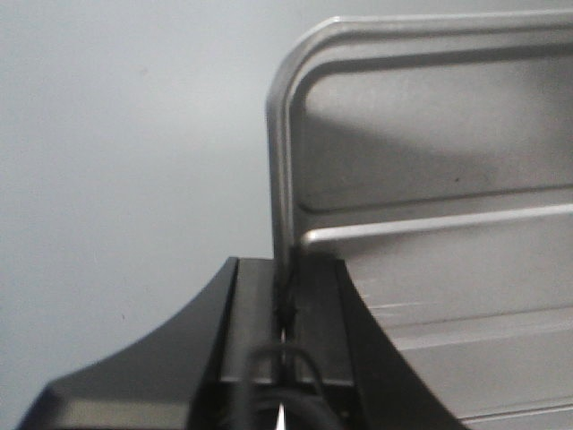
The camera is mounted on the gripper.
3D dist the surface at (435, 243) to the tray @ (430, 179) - 0.7 inches
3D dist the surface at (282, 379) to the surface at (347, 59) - 2.9 inches
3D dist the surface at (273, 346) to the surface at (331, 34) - 2.8 inches
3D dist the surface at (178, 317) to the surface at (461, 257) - 3.4 inches
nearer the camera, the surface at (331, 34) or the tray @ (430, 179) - the surface at (331, 34)
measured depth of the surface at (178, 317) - 3.5 inches
